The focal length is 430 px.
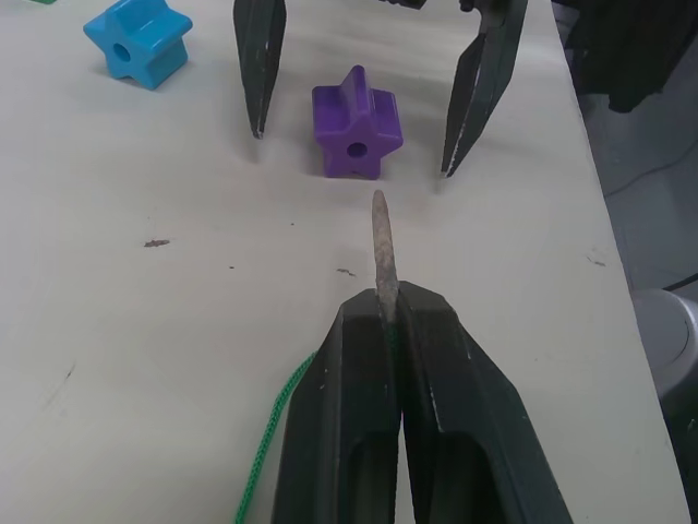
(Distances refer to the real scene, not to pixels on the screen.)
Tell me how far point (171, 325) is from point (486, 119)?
127 mm

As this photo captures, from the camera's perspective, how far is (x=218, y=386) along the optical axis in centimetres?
11.2

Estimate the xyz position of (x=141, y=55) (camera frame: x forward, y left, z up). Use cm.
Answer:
(16.8, 8.1, 8.0)

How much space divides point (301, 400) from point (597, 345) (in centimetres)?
11.2

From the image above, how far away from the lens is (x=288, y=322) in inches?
4.95

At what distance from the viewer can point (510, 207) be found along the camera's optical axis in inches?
6.67

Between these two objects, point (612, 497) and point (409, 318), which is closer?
point (409, 318)

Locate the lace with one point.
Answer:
[382,250]

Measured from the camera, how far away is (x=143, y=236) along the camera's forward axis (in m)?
0.137

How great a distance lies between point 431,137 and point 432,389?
0.147 meters

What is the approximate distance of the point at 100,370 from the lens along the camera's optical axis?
11.0 centimetres

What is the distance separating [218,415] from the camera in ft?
0.353

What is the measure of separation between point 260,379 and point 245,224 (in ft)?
0.180

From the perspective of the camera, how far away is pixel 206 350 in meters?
0.117

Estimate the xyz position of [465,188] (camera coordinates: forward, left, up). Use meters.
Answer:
(0.172, -0.047, 0.029)

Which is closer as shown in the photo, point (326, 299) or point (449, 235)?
point (326, 299)

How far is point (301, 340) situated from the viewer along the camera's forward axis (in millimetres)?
123

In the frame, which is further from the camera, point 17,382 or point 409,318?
point 17,382
